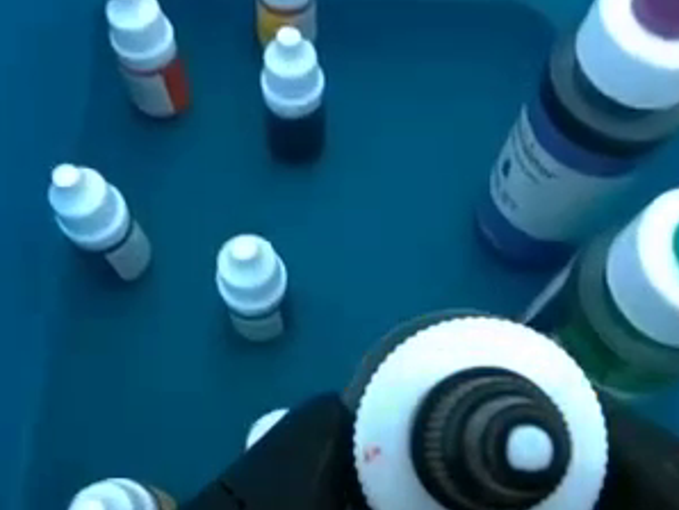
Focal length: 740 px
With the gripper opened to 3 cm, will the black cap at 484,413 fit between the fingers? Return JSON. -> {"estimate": true}
